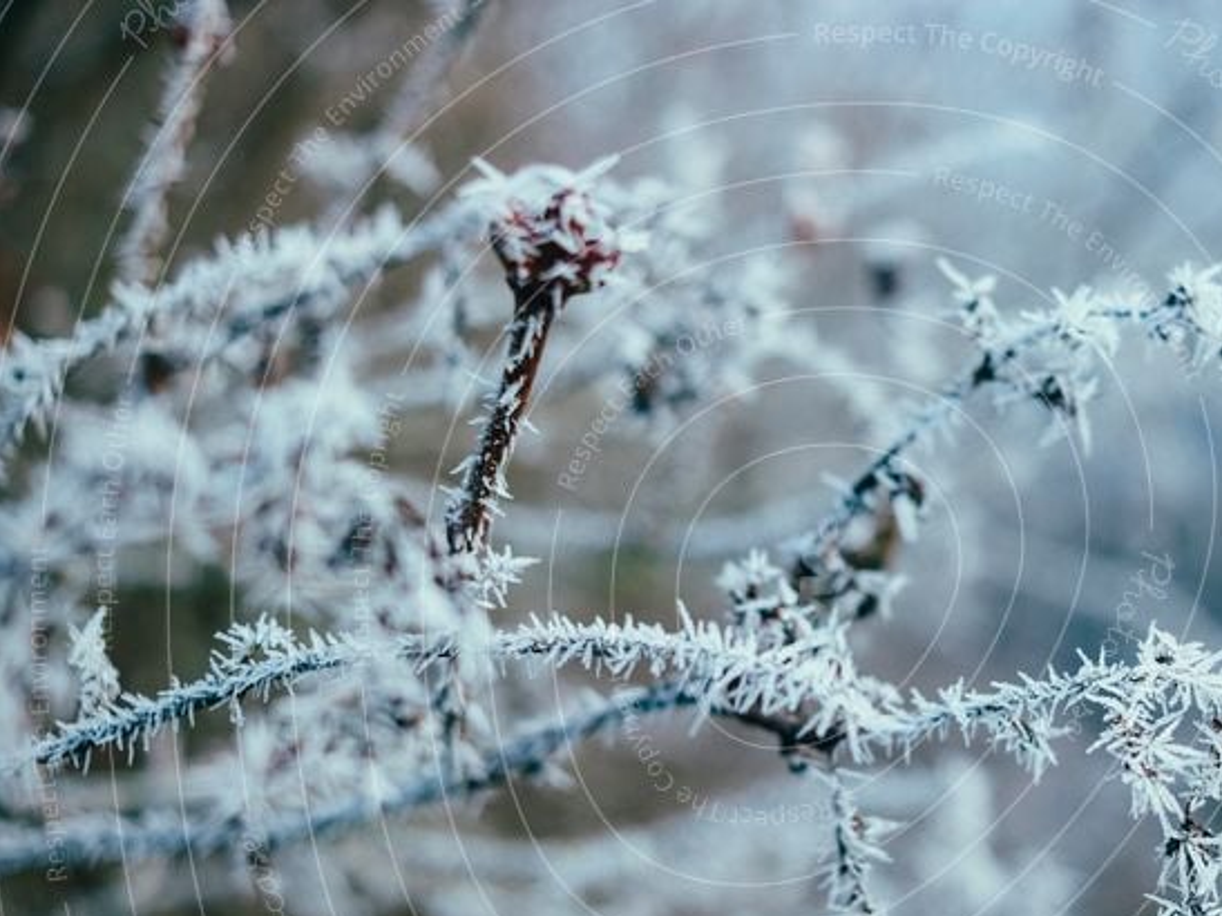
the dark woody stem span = 2.5 centimetres
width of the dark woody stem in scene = 0.3 centimetres
